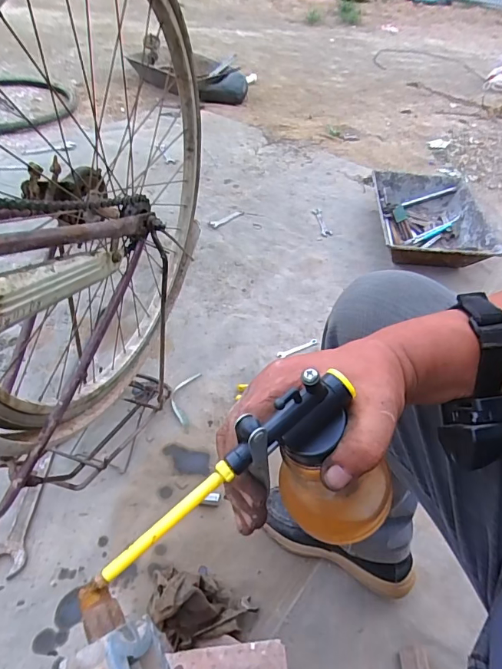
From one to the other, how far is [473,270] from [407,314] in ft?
3.505

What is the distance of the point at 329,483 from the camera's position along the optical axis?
23.2 centimetres

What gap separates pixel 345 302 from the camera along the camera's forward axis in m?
0.424

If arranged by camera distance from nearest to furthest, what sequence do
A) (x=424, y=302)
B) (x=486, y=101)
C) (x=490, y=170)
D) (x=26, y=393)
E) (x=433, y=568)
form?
(x=424, y=302), (x=433, y=568), (x=26, y=393), (x=490, y=170), (x=486, y=101)

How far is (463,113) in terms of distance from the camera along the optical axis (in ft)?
6.674

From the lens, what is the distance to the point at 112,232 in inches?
20.79

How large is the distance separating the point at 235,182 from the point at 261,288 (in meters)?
0.628

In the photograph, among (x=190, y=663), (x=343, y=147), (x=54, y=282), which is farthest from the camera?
(x=343, y=147)

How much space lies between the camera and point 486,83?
221.8 centimetres

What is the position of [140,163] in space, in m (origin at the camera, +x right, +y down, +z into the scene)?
(-0.445, -0.689, 1.733)

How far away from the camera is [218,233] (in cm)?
135.0

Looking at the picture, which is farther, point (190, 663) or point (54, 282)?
point (190, 663)

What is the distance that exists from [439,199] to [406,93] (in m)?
1.210

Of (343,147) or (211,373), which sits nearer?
(211,373)

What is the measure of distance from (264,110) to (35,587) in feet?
6.989

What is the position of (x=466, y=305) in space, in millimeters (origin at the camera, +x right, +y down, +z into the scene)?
(157, -21, 315)

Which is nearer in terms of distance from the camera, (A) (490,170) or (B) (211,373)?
(B) (211,373)

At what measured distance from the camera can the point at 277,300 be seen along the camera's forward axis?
117.1 cm

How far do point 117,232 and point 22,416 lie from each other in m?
0.259

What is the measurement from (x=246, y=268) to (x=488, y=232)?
2.259 feet

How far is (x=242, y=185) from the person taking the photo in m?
1.613

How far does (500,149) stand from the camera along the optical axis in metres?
1.777

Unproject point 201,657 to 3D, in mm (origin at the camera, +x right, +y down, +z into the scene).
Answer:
(-61, 395, 528)
